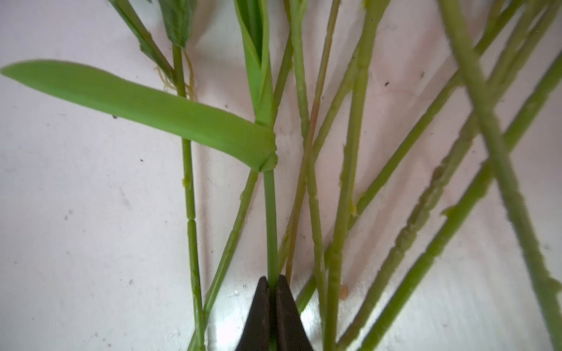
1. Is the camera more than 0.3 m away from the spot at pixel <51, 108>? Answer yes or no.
No
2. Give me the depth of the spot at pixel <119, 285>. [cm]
12.8 cm
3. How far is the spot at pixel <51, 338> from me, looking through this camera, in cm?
13.7 cm
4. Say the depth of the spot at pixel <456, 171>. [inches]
3.8 in
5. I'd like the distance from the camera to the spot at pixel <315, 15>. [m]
0.107 m
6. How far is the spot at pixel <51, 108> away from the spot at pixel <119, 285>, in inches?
4.9 in
